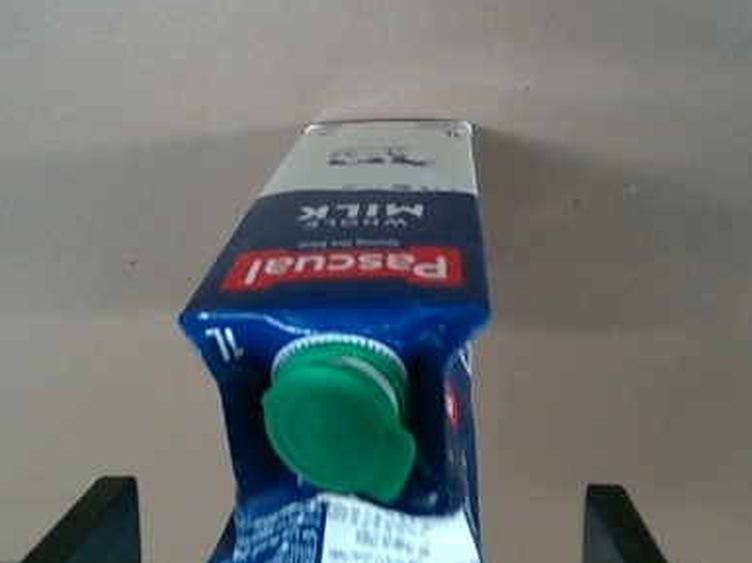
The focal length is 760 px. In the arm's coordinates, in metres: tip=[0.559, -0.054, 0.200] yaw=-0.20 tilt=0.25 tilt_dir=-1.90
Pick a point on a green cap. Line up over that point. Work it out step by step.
Green cap: at (336, 397)
Where the gripper would land: (365, 508)
Offset right in the picture ≈ -0.004 m
Offset up in the picture ≈ 0.031 m
Picture right, in the arm's axes = (cos(yaw), sin(yaw)) = (cos(-0.20), sin(-0.20)) = (0.980, -0.199)
Picture up, in the arm's axes = (-sin(yaw), cos(yaw)) = (0.199, 0.980)
Move = offset right × picture right + offset up × picture up = -0.004 × (0.980, -0.199) + 0.031 × (0.199, 0.980) = (0.002, 0.031) m
Goal = tip + move = (0.559, -0.054) + (0.002, 0.031) = (0.561, -0.023) m
Length of the move = √(0.002² + 0.031²) = 0.031 m
Lined up before moving (within 0.02 m)? 0.031 ≥ 0.02, so no
